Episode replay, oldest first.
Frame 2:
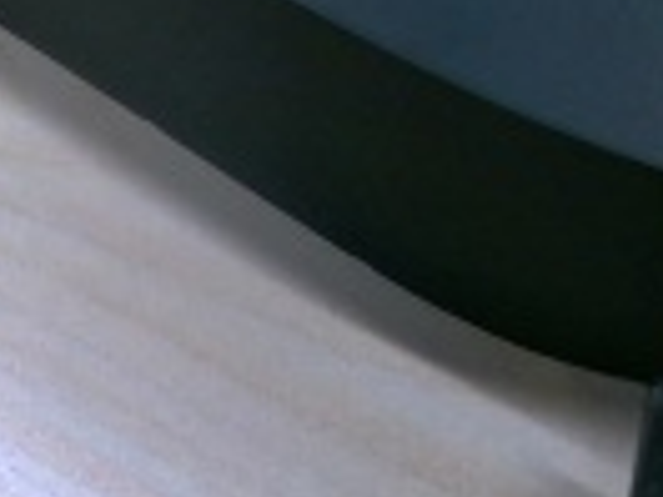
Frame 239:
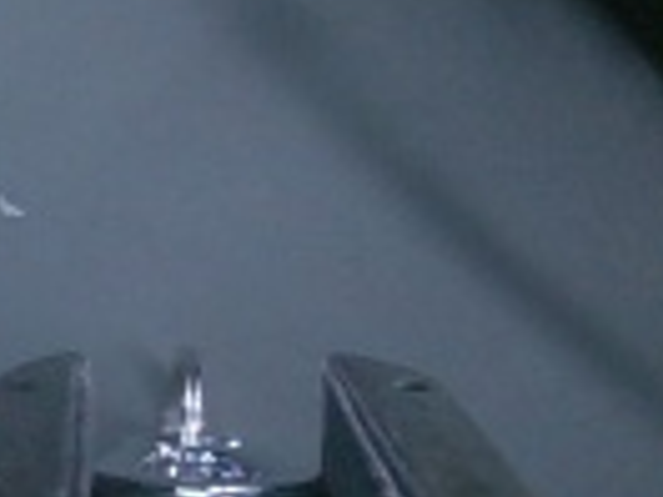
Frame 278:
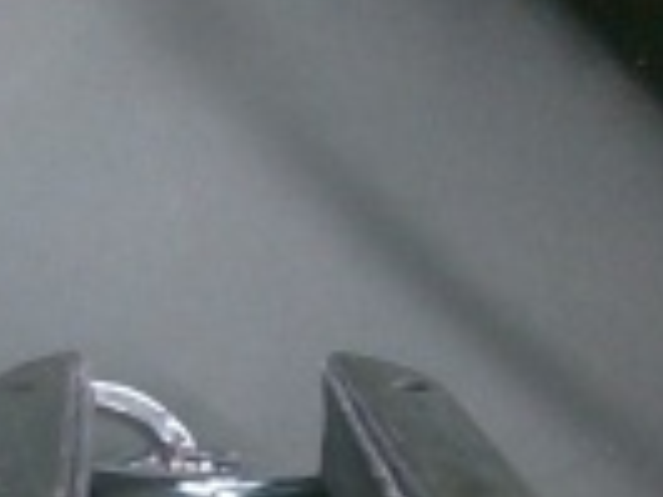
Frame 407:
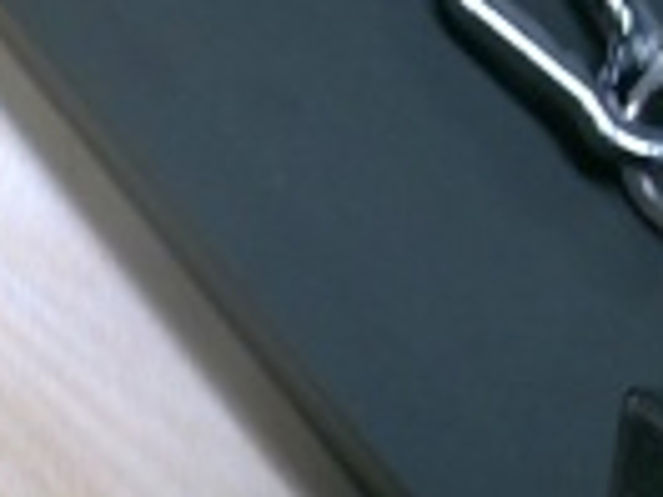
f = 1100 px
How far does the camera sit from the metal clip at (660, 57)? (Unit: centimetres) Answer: 18.6
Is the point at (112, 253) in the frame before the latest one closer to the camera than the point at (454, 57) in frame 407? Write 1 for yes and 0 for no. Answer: 1
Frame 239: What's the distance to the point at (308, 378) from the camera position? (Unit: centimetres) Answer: 17.4
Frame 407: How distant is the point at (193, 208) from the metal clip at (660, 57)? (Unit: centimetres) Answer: 7.6
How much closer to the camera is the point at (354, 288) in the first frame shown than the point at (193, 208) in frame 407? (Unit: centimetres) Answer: 4.7
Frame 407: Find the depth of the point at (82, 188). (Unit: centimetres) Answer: 16.8
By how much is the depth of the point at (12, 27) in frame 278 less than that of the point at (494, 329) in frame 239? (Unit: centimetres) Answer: 3.6
